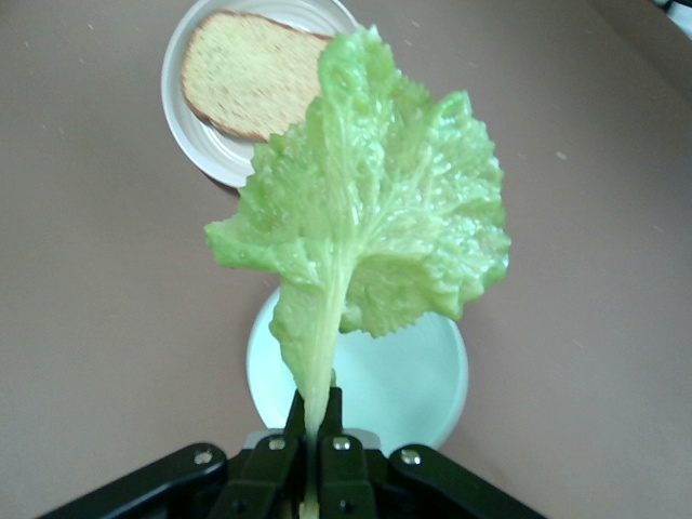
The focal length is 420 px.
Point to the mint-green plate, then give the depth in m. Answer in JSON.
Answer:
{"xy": [422, 383], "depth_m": 0.394}

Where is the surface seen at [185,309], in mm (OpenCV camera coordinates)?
(-165, 49, 422)

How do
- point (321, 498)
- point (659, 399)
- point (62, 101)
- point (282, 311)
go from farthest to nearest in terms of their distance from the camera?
1. point (62, 101)
2. point (659, 399)
3. point (282, 311)
4. point (321, 498)

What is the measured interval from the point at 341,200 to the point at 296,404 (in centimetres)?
7.1

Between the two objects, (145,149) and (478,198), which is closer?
(478,198)

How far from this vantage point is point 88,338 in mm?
432

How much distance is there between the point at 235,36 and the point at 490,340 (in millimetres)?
371

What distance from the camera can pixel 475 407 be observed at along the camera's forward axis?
0.399m

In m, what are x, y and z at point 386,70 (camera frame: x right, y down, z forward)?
(0.013, -0.067, 0.146)

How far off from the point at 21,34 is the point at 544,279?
58.3 cm

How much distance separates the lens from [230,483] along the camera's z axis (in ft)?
0.308

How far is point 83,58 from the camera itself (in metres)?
0.426

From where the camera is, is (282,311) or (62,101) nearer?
(282,311)

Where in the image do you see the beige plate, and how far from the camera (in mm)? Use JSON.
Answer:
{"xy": [211, 142], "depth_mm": 402}

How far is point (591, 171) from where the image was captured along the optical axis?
38.5 cm

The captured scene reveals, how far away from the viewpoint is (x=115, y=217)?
0.427 m

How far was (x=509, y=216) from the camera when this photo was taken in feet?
1.288

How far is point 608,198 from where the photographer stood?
38.5 cm

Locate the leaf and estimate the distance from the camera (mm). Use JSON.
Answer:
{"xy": [368, 227], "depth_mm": 138}

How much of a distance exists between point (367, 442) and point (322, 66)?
13.3 cm
